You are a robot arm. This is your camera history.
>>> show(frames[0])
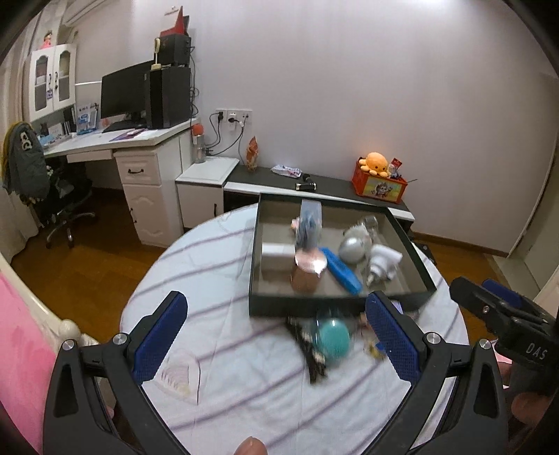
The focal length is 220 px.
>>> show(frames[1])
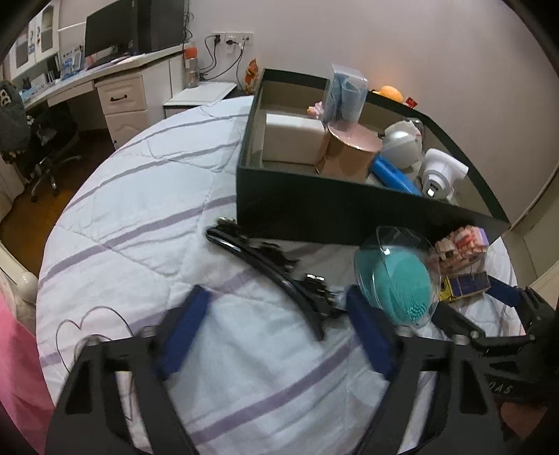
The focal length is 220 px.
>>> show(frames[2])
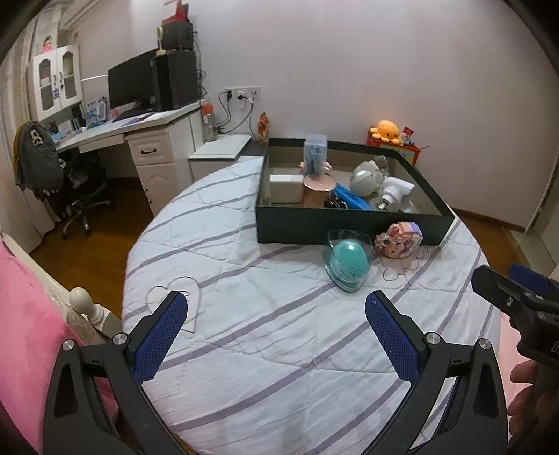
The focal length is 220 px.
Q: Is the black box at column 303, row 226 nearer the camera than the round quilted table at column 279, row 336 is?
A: no
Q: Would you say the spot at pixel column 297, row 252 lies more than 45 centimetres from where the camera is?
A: no
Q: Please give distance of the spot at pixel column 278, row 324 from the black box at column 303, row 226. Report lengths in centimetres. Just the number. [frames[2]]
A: 11.1
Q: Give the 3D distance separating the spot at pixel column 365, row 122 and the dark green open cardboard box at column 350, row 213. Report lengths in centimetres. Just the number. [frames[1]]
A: 24.0
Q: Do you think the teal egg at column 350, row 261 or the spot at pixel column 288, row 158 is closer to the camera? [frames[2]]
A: teal egg at column 350, row 261
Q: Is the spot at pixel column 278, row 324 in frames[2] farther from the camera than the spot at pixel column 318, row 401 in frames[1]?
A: yes
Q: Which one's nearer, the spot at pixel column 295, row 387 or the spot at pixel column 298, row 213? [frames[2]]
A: spot at pixel column 295, row 387
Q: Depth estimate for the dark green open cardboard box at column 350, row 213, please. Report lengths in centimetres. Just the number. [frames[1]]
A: 11.7
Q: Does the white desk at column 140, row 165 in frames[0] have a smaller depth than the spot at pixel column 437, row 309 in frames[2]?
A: no
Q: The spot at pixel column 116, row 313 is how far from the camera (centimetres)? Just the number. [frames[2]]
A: 84.2
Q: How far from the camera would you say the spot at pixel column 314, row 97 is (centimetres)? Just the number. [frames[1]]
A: 25.5
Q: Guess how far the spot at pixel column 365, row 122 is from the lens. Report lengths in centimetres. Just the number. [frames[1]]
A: 27.5
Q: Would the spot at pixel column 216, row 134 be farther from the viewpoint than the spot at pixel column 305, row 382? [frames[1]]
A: yes
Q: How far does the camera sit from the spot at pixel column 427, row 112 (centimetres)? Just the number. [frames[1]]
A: 101.0
